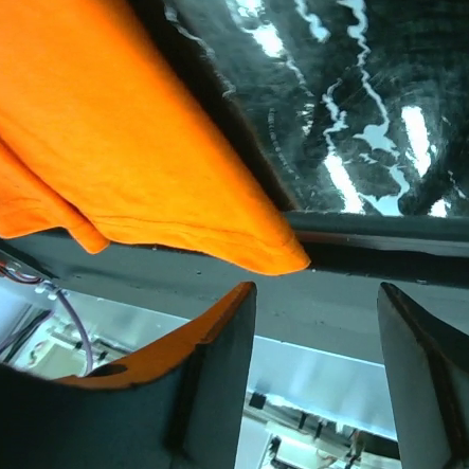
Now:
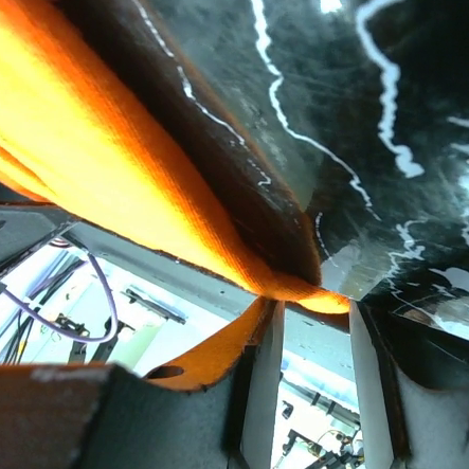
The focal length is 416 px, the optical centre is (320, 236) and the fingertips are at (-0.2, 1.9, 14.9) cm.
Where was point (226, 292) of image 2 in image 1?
[202, 272]
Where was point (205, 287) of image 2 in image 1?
[183, 276]
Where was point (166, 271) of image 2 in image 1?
[142, 274]
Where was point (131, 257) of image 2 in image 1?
[106, 270]
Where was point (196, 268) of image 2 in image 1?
[174, 250]
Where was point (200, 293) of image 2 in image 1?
[177, 288]
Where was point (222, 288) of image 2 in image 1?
[199, 267]
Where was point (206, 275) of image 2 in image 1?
[185, 254]
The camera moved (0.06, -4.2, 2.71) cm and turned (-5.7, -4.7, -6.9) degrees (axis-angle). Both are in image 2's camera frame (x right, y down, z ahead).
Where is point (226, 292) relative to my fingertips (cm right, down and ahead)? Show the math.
Same point in image 1: (202, 272)
Lens distortion: small
Without the rotation = (202, 272) rotated by (5.7, 4.7, 6.9) degrees = (237, 218)
Disparity in y = 218 − 292 = -74 px
Pixels from centre = 218 − 236 = -18 px
Depth = (focal length × move down − pixels from centre × move ahead) / disparity = (416 × (-4.2) − (-18) × 2.71) / (-74) = (-1747.2 − (-48.78)) / (-74) = -1698.42 / (-74) = 23.0 cm
Right of the camera = (x − centre x) × depth / focal length = (226 − 320) × 23.0 / 416 = -5.2 cm
Down from the camera = (y − centre y) × depth / focal length = (292 − 236) × 23.0 / 416 = 3.1 cm
From the fingertips = (right, down, depth) − fingertips = (-5.2, 3.1, 23.0) − (-0.2, 1.9, 14.9) = (-5.0, 1.2, 8.1) cm
Between the fingers? no
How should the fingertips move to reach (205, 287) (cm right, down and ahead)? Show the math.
Same point in image 1: (183, 276)
Lens distortion: small
Without the rotation = (183, 276) rotated by (5.7, 4.7, 6.9) degrees = (219, 220)
Disparity in y = 220 − 287 = -67 px
Pixels from centre = 220 − 236 = -16 px
Depth = (focal length × move down − pixels from centre × move ahead) / disparity = (416 × (-4.2) − (-16) × 2.71) / (-67) = (-1747.2 − (-43.36)) / (-67) = -1703.84 / (-67) = 25.4 cm
Right of the camera = (x − centre x) × depth / focal length = (205 − 320) × 25.4 / 416 = -7.0 cm
Down from the camera = (y − centre y) × depth / focal length = (287 − 236) × 25.4 / 416 = 3.1 cm
From the fingertips = (right, down, depth) − fingertips = (-7.0, 3.1, 25.4) − (-0.2, 1.9, 14.9) = (-6.8, 1.2, 10.5) cm
Between the fingers? no
